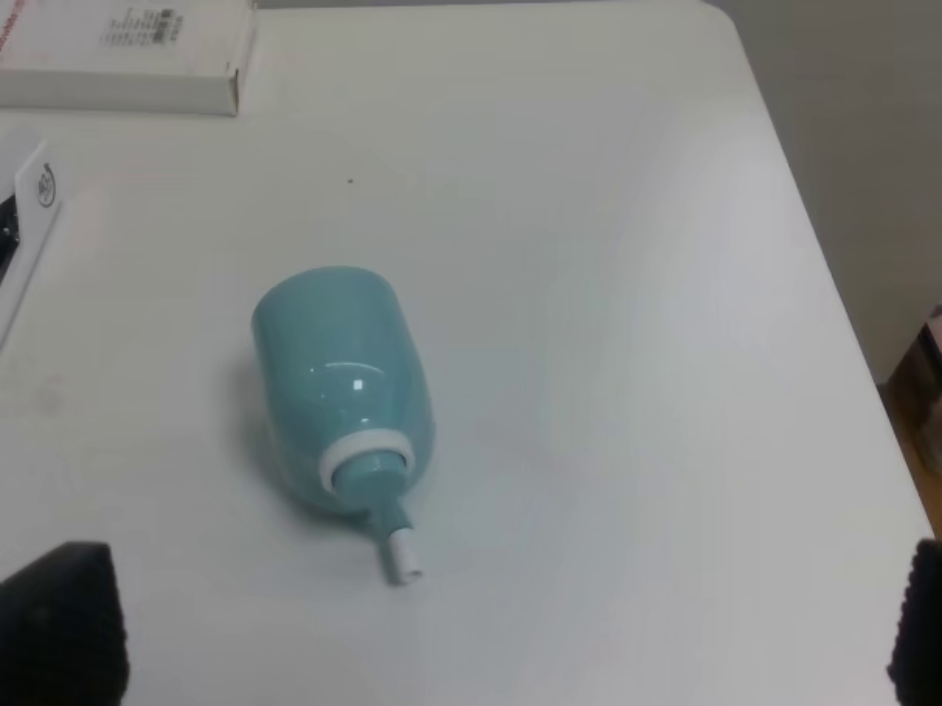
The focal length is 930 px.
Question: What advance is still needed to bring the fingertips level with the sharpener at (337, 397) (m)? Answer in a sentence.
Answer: The forward offset of the sharpener at (337, 397) from the gripper's fingertips along the approach axis is 0.214 m.

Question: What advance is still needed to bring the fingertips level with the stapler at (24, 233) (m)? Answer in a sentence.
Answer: The forward offset of the stapler at (24, 233) from the gripper's fingertips along the approach axis is 0.362 m.

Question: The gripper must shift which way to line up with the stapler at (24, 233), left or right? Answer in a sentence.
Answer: To grasp the stapler at (24, 233), the jaws have to slide left.

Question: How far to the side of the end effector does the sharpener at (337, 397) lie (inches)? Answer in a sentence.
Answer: To be in line with the sharpener at (337, 397), the fingertips should slide 2.4 in to the left.

